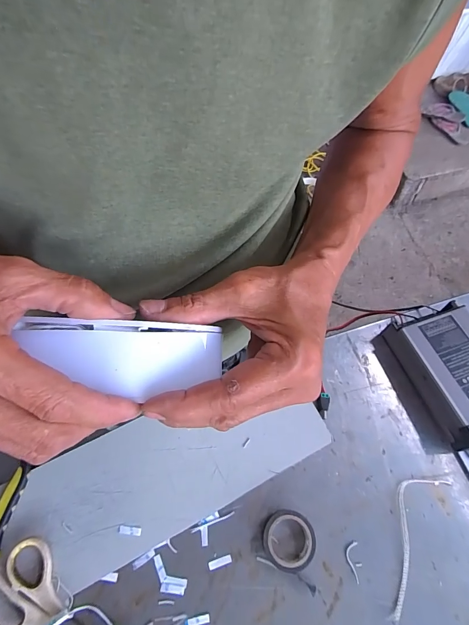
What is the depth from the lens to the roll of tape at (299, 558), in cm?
37.5
